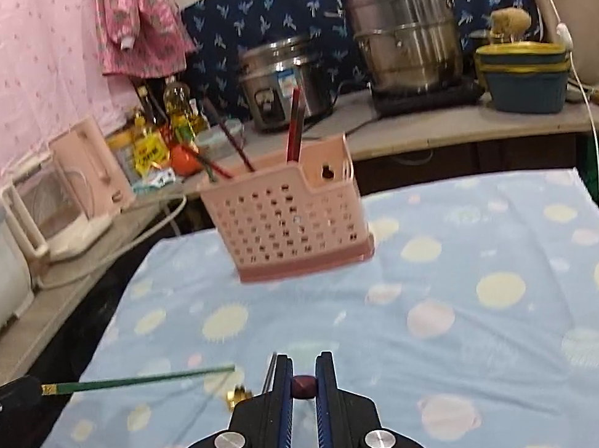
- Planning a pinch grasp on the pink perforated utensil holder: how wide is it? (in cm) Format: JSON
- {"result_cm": 18.4}
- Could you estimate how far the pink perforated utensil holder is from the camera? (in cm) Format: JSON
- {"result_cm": 44.7}
